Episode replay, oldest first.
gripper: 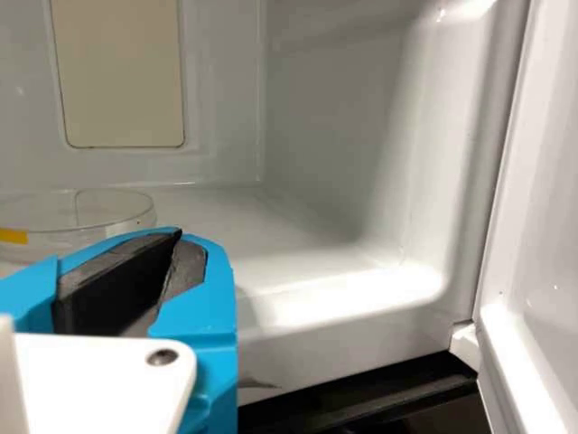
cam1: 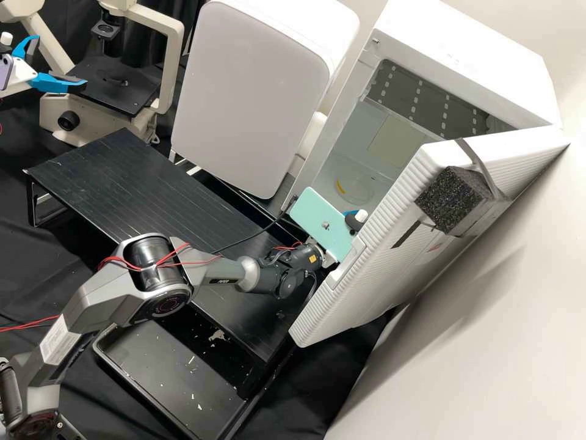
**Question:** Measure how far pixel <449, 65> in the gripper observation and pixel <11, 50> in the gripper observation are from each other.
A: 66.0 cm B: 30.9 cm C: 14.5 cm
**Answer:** B

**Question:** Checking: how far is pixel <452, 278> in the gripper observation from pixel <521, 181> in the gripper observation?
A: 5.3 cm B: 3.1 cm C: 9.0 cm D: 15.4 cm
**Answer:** A

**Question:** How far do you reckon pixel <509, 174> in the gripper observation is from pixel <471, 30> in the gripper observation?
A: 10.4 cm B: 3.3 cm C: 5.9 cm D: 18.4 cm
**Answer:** C

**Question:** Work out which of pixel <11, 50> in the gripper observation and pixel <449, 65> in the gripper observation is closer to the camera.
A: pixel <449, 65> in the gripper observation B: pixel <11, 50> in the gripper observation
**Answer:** A

